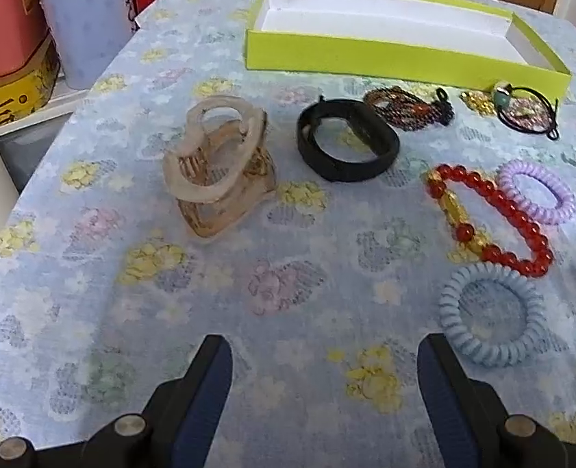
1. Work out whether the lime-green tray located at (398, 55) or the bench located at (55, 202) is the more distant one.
My answer is the lime-green tray.
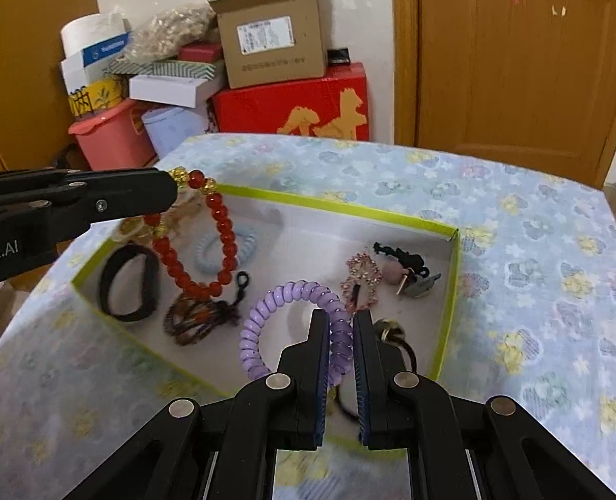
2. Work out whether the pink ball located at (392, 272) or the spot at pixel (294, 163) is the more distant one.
My answer is the spot at pixel (294, 163).
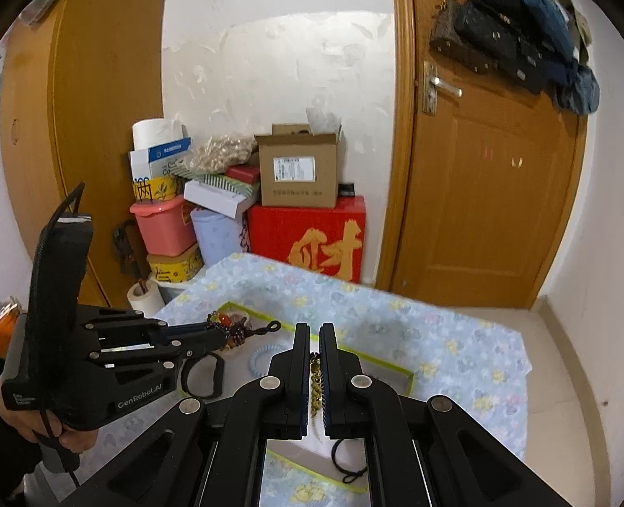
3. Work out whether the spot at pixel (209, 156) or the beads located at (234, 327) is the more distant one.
My answer is the spot at pixel (209, 156).
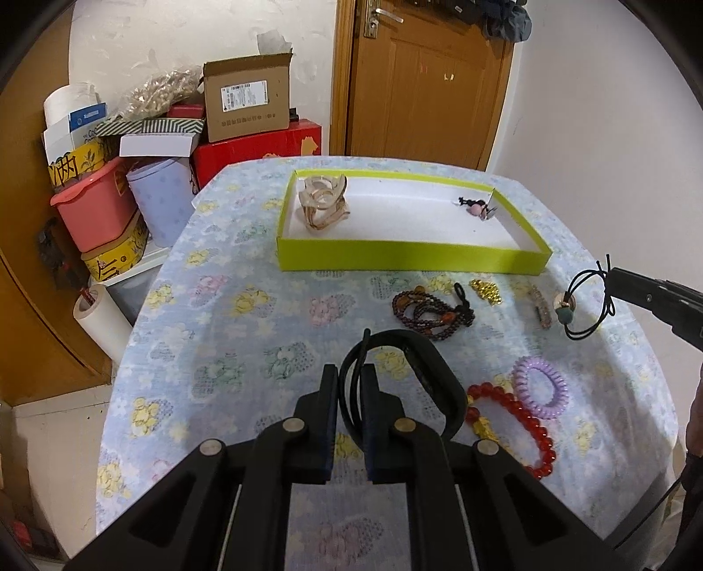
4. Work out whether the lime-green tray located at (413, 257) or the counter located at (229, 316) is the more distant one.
My answer is the lime-green tray.
